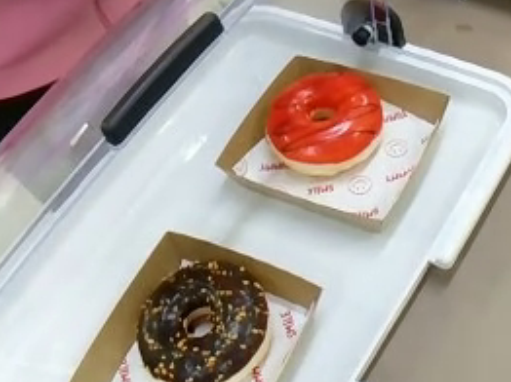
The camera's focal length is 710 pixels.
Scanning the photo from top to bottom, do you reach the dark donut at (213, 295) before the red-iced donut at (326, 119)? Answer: no
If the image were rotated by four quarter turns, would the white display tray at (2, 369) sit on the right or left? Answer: left
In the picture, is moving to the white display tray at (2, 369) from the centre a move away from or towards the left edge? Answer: towards
